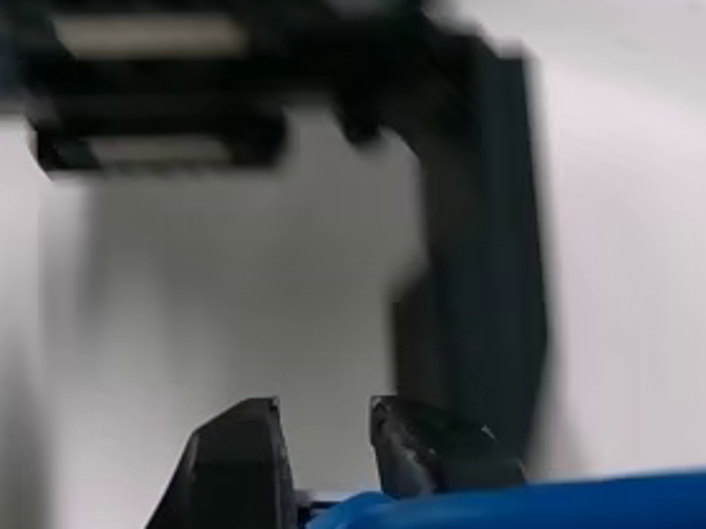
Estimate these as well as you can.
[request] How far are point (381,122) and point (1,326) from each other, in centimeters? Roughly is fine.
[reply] 7 cm
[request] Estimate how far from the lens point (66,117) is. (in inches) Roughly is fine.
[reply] 5 in
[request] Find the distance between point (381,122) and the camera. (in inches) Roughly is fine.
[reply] 6 in
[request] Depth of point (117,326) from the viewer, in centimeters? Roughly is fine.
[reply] 16 cm
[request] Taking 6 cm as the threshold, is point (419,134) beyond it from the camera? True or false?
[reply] true
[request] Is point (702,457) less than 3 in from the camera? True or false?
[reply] false
